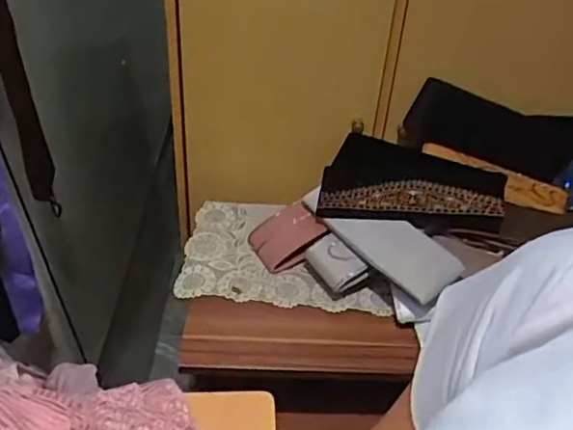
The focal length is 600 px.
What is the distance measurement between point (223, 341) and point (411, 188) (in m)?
0.39

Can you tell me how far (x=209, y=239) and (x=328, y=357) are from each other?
1.035ft

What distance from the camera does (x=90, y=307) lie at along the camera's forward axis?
1.67 meters

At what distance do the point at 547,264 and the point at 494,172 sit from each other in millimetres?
842

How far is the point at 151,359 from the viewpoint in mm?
1732

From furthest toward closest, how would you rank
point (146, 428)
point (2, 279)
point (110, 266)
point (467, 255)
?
point (110, 266), point (467, 255), point (2, 279), point (146, 428)

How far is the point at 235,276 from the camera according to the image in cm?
98.7

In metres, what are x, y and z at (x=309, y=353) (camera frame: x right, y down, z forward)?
(0.033, 0.203, 0.875)

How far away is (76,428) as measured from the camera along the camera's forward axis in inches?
20.72

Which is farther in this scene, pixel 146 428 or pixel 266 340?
pixel 266 340

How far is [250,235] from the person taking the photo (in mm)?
1063

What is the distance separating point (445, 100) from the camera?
1048 mm

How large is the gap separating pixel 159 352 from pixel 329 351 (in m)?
0.98

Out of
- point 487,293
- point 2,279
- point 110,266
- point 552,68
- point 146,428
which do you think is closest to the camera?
point 487,293

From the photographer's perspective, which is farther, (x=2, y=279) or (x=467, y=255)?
(x=467, y=255)

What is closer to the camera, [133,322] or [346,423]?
[346,423]

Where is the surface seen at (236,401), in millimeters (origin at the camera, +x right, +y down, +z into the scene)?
(-59, 221, 705)

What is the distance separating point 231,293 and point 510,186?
52.1 centimetres

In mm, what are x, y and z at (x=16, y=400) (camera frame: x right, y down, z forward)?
(-235, 162, 520)

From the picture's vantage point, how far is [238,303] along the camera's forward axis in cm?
94.2

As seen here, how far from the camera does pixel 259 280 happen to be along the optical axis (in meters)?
0.99

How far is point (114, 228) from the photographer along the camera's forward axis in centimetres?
170.3

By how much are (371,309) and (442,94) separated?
392 millimetres
